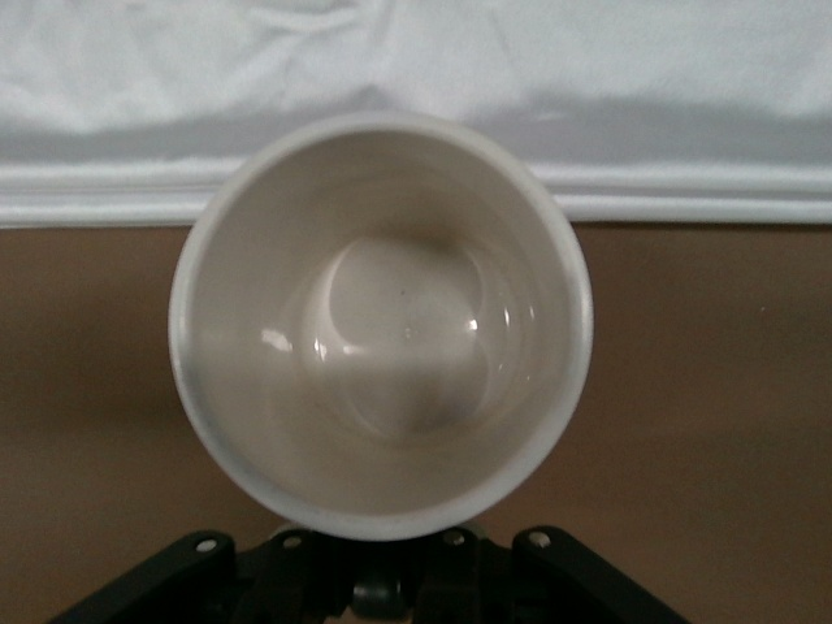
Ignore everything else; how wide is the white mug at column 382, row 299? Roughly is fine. 4 inches wide.
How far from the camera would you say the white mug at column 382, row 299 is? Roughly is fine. I'd estimate 7 inches.
